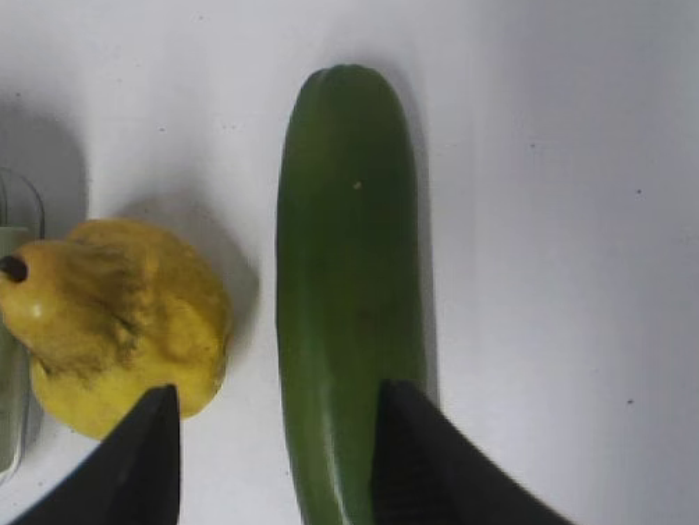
Reading this image like a line of English text, which would you reach first, the cucumber or the pear?
the pear
To push the pear off the farther of the photo's left and right edges, which side of it do I poke, left or right?
left
